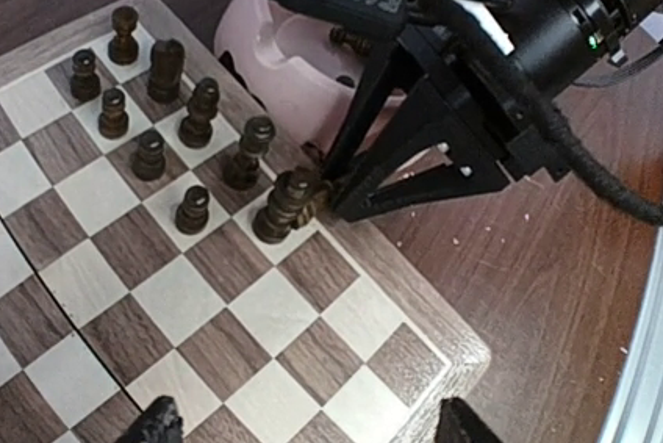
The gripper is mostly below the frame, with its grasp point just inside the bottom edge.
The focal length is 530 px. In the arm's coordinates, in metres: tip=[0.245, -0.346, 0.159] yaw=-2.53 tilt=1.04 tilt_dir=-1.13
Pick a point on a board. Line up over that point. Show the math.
Board: pixel (307, 354)
Going straight down, the gripper lands at: (226, 441)
Offset right in the image ≈ 0.034 m
Offset up in the image ≈ 0.041 m
Image right, in the arm's axes = (cos(yaw), sin(yaw)) = (cos(-2.53), sin(-2.53)) = (-0.819, -0.574)
Image up, in the arm's axes = (-sin(yaw), cos(yaw)) = (0.574, -0.819)
Move = offset right · image right + offset up · image up = 0.034 · (-0.819, -0.574) + 0.041 · (0.574, -0.819) = (-0.004, -0.053) m
Goal = tip + move = (0.245, -0.346) + (-0.004, -0.053) = (0.241, -0.399) m
Distance to move = √((-0.004)² + (-0.053)²) = 0.053 m
Lined up already (within 0.02 m)? 0.053 ≥ 0.02, so no
